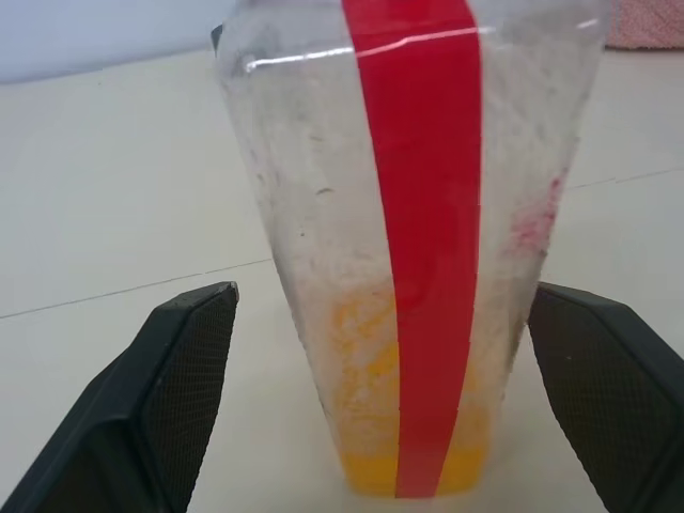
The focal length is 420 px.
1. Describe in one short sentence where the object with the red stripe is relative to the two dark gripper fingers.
The red-striped object is between the two dark gripper fingers.
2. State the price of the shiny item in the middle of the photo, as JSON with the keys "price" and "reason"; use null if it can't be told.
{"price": null, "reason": "The price can't be told from the photo."}
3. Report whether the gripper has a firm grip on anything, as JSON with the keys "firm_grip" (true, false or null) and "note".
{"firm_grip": false, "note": "An object is between the fingers, but there is a visible gap beside the left finger."}
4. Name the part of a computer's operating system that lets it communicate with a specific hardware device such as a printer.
A device driver
5. What is the Euclidean distance between the spot at 368,428 and the spot at 398,482? In cm, please. Digits only.
2.4
